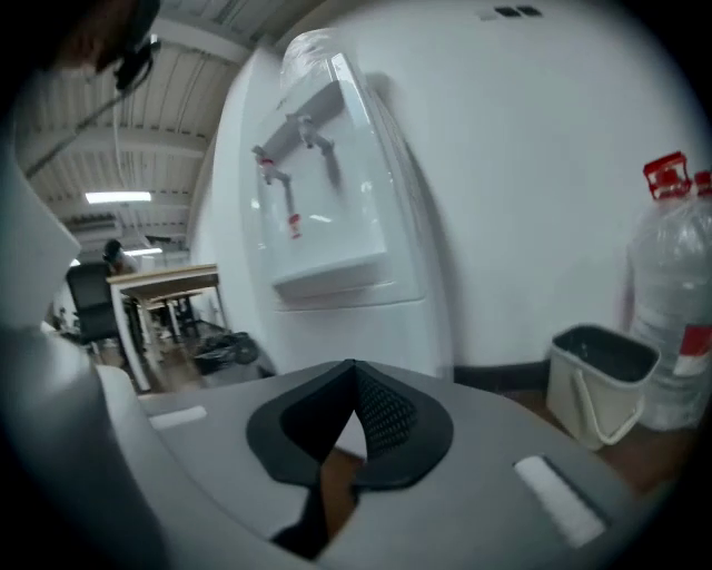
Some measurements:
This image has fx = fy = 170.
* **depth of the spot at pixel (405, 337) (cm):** 20.7
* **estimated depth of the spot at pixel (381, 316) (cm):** 21.4
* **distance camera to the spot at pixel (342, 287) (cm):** 22.3
